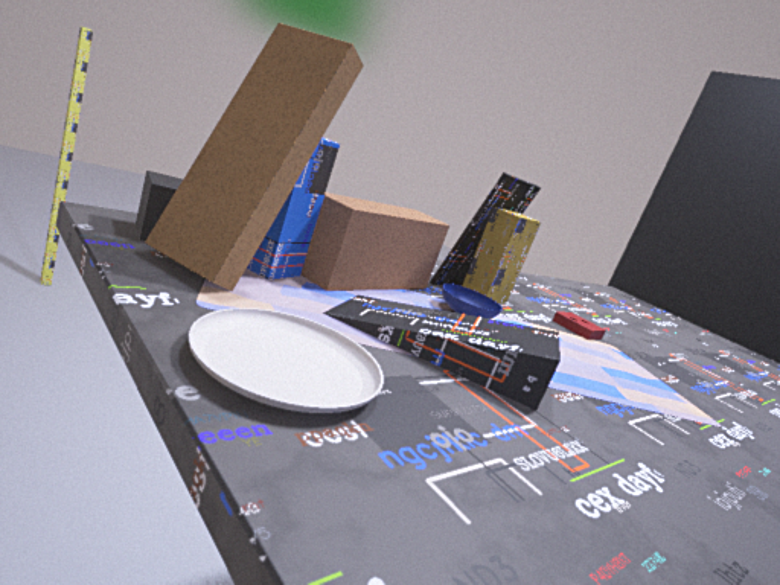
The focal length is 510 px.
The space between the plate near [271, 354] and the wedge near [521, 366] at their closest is 55 mm.
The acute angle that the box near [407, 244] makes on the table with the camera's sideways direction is 50 degrees.
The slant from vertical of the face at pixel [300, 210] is 0 degrees.
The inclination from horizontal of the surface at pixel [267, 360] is 0 degrees.
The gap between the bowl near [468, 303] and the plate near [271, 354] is 232 mm.
